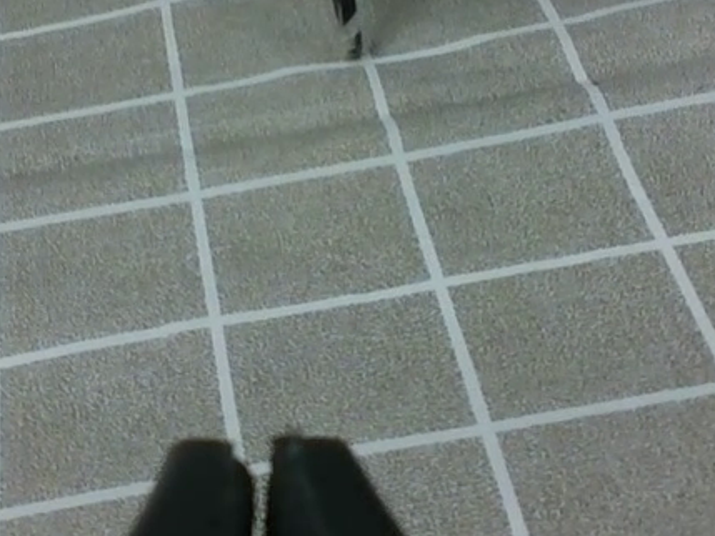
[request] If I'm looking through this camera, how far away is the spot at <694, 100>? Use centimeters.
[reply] About 34.9 cm
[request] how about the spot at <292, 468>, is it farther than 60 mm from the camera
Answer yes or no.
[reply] Yes
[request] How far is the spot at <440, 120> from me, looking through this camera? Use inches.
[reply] About 13.8 in
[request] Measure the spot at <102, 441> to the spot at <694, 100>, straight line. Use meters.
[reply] About 0.156 m
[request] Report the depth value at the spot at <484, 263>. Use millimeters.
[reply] About 318 mm
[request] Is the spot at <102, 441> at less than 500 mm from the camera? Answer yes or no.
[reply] Yes
